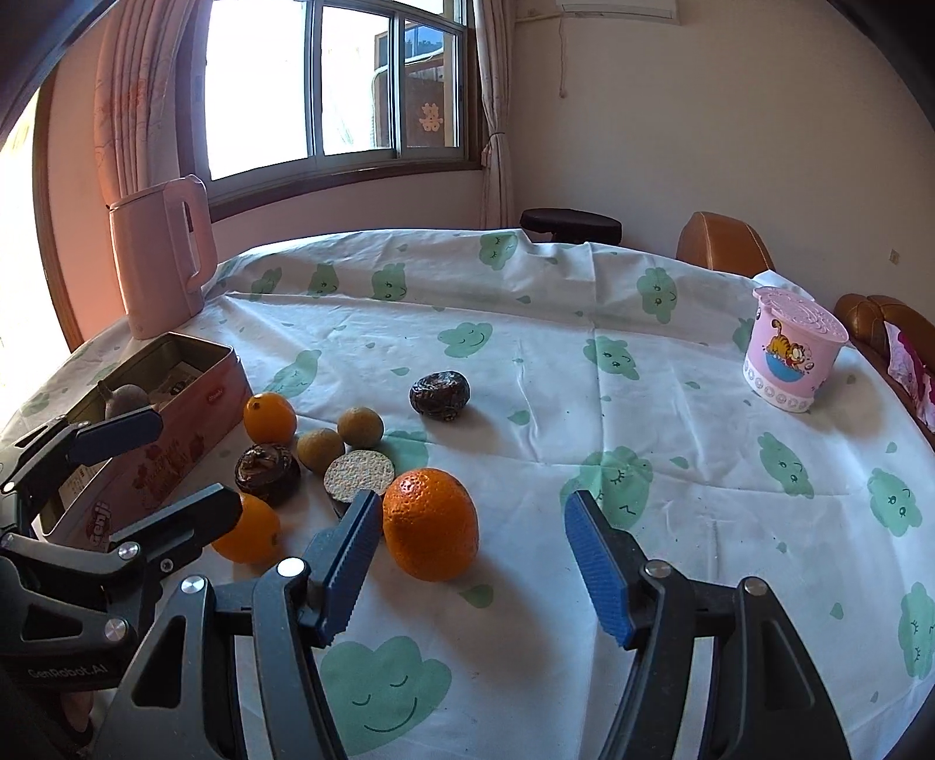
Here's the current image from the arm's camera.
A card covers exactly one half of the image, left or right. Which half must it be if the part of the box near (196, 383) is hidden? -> left
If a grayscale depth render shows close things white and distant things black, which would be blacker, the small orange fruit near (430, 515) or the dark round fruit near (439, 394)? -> the dark round fruit
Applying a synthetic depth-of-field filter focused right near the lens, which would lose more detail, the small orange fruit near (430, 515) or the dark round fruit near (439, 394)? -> the dark round fruit
